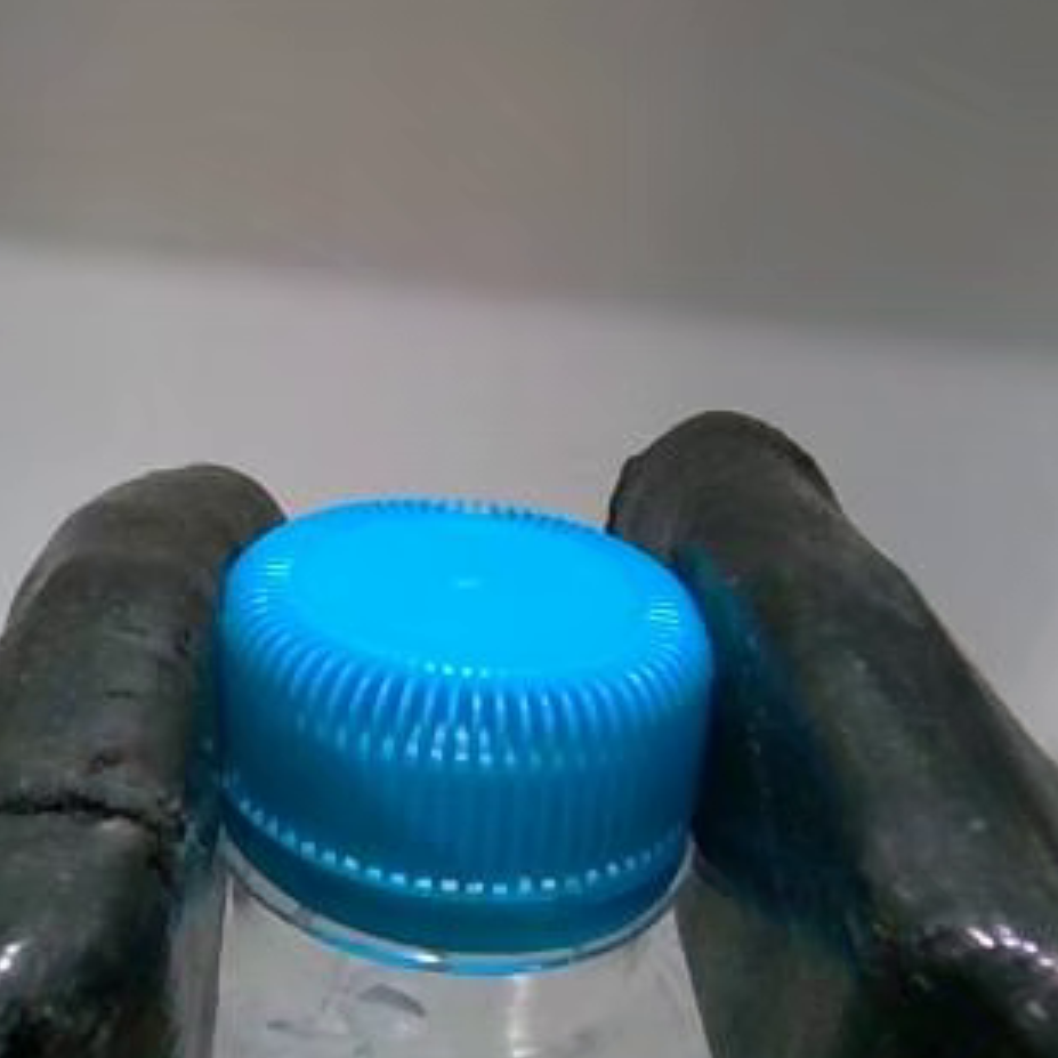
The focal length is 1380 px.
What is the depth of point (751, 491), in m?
0.08
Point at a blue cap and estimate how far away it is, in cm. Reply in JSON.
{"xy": [467, 689], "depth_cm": 6.8}
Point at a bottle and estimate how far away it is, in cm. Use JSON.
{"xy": [374, 840], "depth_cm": 6.9}
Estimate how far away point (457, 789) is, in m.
0.07
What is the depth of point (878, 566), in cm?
7.5
